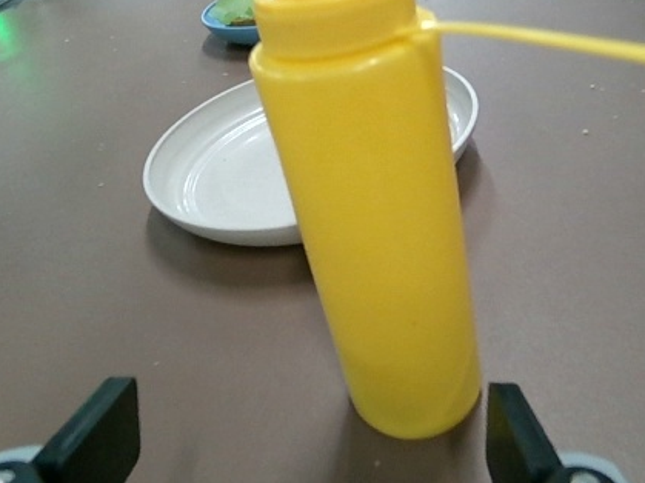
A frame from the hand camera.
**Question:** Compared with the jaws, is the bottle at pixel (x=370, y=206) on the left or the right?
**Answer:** right

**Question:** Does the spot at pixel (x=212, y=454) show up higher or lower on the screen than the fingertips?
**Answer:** lower

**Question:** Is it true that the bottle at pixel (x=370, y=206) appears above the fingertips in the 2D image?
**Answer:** yes

